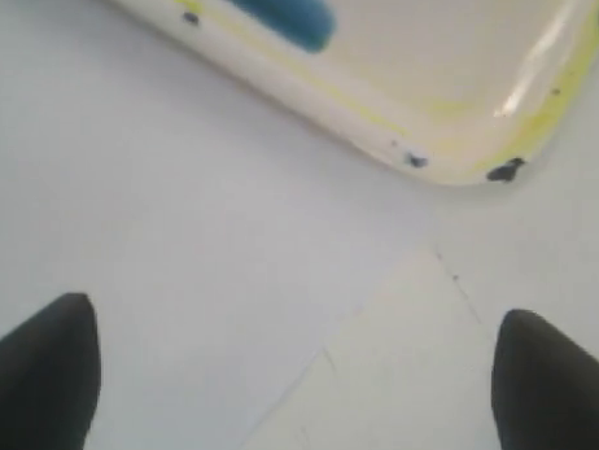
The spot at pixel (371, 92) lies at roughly seventeen centimetres from the camera.
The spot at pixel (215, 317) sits sixteen centimetres from the camera.
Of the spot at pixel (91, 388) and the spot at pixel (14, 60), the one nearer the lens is the spot at pixel (91, 388).
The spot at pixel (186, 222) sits sixteen centimetres from the camera.
